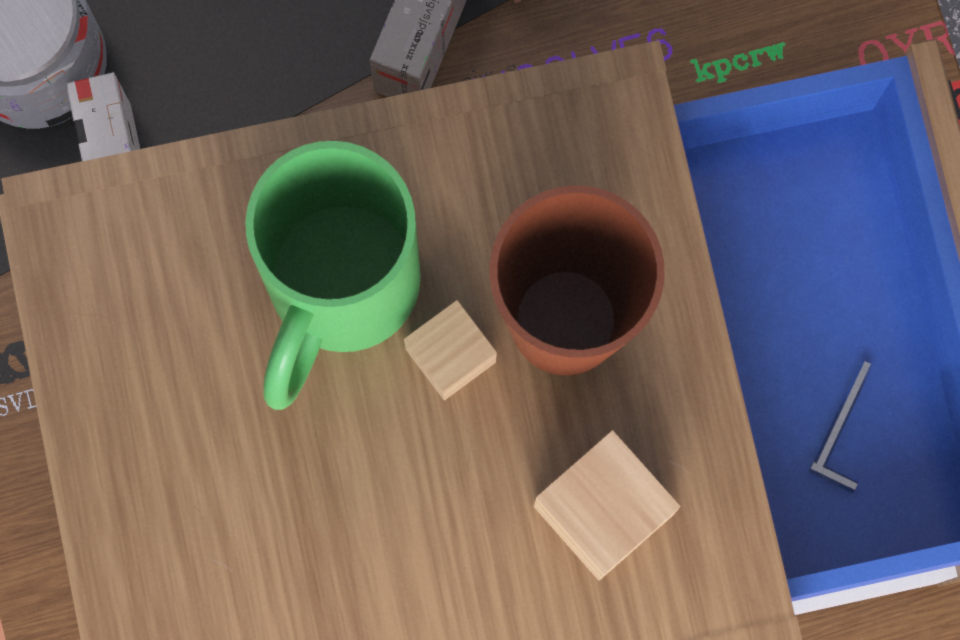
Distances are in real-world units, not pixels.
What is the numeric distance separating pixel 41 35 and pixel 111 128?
64mm

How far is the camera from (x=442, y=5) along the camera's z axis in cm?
139.9

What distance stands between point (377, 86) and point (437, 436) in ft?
1.441

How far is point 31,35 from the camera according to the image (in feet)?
4.472

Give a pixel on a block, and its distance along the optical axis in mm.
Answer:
(450, 350), 1029 mm

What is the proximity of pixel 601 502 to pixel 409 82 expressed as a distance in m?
0.463

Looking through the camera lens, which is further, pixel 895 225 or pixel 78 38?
pixel 78 38

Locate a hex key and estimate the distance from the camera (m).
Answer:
(837,430), 1.135 m

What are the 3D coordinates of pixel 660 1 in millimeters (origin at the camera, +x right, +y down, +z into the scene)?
(107, -189, 1475)

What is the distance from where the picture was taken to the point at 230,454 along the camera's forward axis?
104.9cm

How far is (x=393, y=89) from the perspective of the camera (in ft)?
4.719

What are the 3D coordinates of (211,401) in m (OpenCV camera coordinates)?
(-0.114, 0.035, 1.052)

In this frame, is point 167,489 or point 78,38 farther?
point 78,38

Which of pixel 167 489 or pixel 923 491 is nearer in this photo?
pixel 167 489

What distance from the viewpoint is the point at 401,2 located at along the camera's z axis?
4.592ft

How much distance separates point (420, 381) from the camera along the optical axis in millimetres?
1054

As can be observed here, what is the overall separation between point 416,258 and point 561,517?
0.120 metres

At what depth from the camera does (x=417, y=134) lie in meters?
1.072

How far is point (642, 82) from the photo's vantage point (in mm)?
1077
